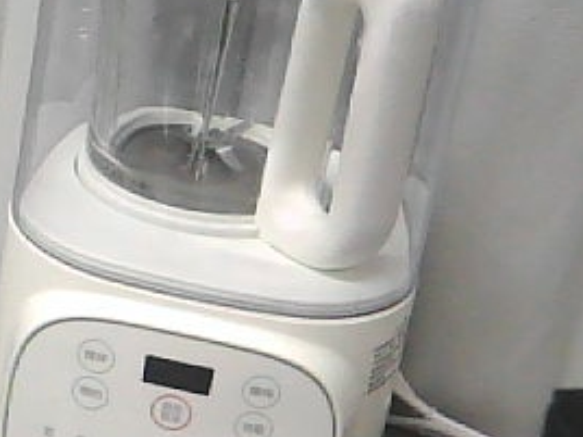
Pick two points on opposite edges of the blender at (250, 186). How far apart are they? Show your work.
True size ≈ 20.2 cm
Endpoints: (23, 153), (425, 212)
Apparent size = √((425 − 23)² + (212 − 153)²) = 406 px
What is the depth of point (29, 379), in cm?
47.4
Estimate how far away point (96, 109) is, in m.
0.542
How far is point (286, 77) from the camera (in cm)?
47.9
